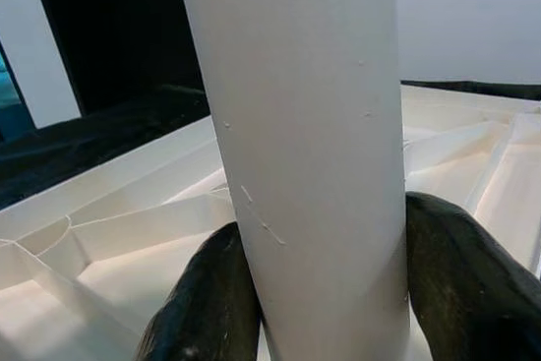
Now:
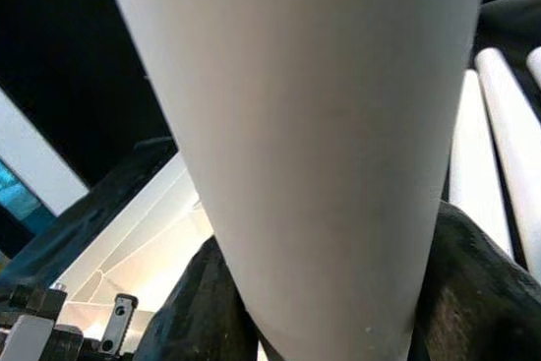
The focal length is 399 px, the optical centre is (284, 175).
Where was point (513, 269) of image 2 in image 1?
on the gripper
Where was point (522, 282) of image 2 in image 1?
on the gripper
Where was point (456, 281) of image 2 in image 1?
on the gripper
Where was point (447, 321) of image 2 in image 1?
on the gripper
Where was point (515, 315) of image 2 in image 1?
on the gripper
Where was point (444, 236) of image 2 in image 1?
on the gripper
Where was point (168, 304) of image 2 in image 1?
on the gripper
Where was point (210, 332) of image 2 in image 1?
on the gripper
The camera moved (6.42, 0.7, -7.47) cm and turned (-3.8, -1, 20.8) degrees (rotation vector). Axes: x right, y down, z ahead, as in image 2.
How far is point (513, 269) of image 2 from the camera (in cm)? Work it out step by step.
In image 1: it moves with the camera, so can't triangulate
Depth by eye: about 6.1 cm
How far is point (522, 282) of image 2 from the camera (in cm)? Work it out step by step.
In image 1: it moves with the camera, so can't triangulate
Depth by eye: about 5.9 cm
